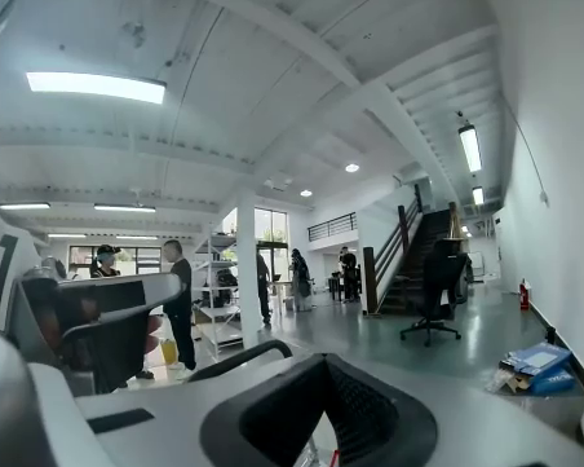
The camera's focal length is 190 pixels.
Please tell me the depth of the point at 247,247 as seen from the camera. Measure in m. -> 2.996 m from the camera.
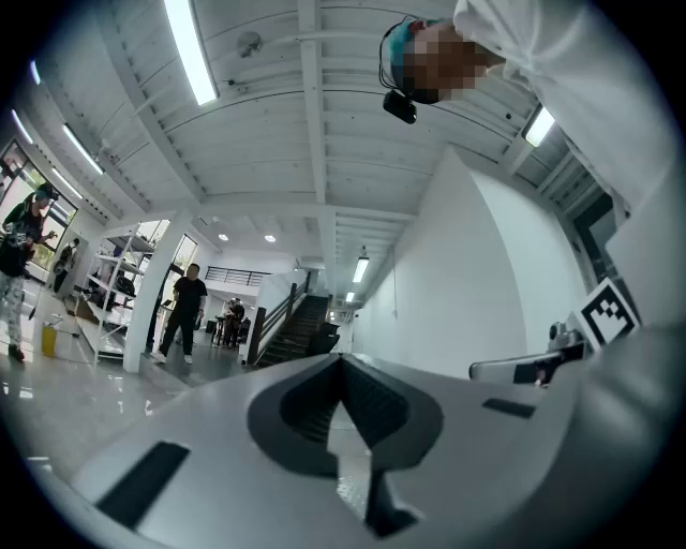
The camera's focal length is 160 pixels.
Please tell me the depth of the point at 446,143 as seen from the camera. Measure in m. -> 1.164 m from the camera.
